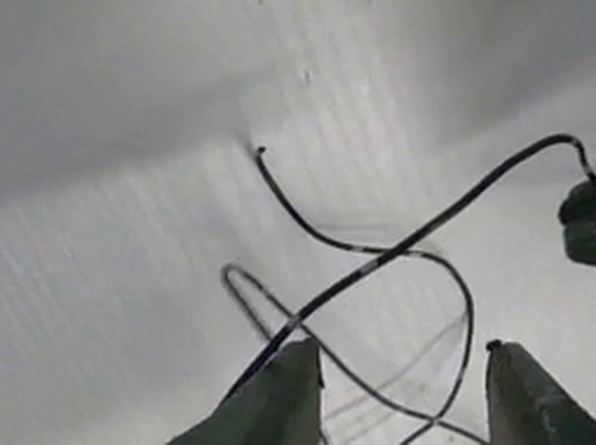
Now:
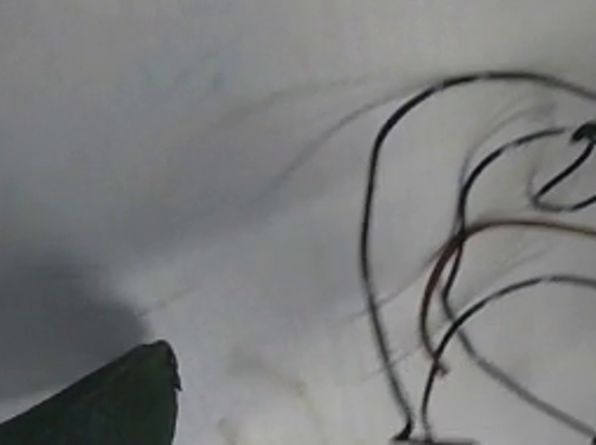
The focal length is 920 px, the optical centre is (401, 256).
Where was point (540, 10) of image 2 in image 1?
out of view
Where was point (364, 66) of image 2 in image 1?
out of view
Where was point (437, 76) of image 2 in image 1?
out of view
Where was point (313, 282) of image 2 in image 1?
out of view
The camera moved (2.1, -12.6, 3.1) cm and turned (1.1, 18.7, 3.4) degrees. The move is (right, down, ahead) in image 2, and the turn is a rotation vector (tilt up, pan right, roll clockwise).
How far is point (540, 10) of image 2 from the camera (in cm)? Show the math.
In image 1: out of view, so can't triangulate
Estimated depth ≈ 16.2 cm
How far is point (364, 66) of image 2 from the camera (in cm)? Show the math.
In image 1: out of view, so can't triangulate
Estimated depth ≈ 14.0 cm
